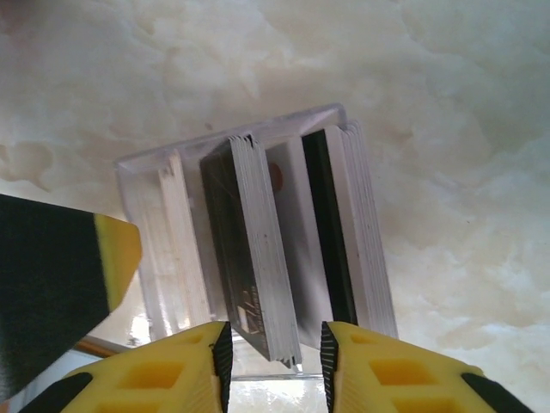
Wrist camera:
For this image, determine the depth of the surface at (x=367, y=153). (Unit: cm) Estimated at 18.2cm.
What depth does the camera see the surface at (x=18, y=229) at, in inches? About 3.7in from the camera.
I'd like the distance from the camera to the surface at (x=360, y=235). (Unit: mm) Roughly 110mm.
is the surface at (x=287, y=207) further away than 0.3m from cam no
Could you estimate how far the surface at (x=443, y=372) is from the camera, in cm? 6.3cm, roughly.
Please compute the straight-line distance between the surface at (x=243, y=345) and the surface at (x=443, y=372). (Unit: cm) My estimate is 14.8cm.
